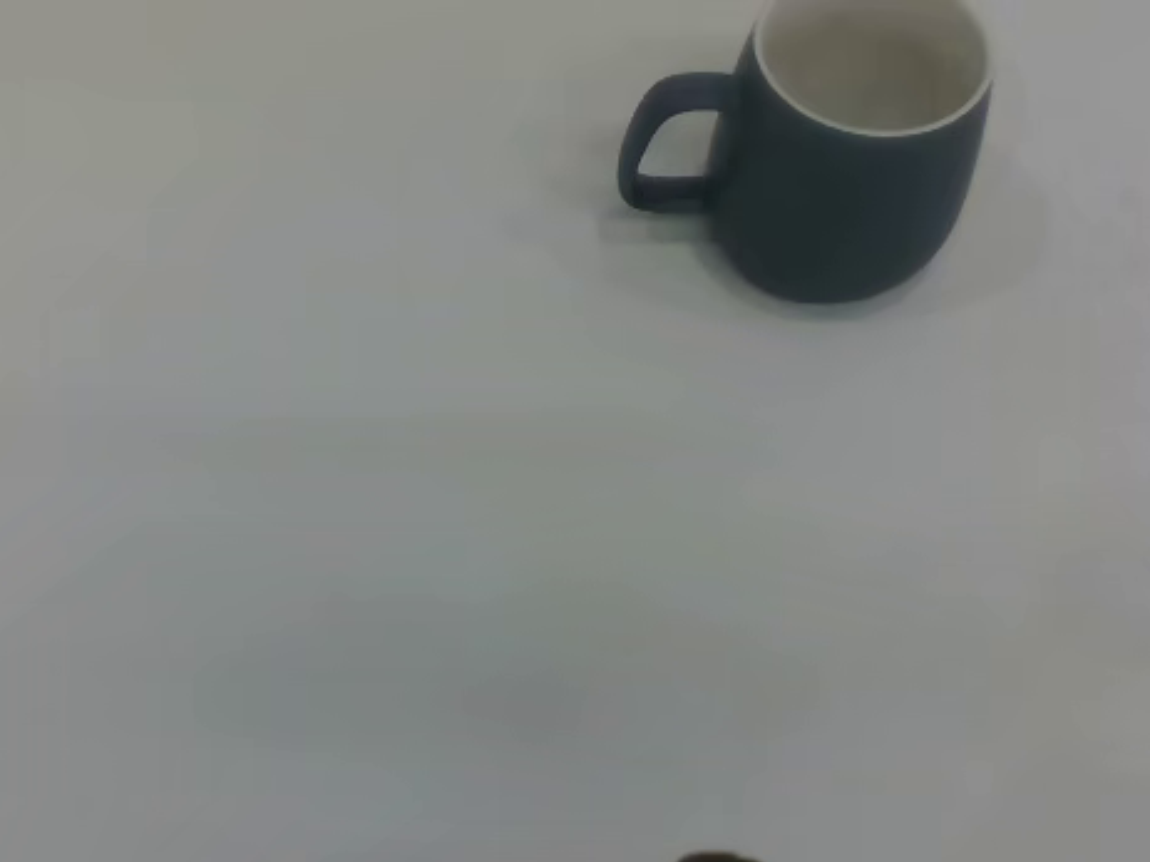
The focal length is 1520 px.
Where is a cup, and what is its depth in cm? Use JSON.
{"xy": [853, 100], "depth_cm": 55.0}
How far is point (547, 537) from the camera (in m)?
0.532
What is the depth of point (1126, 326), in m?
0.573
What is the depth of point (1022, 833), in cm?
48.7
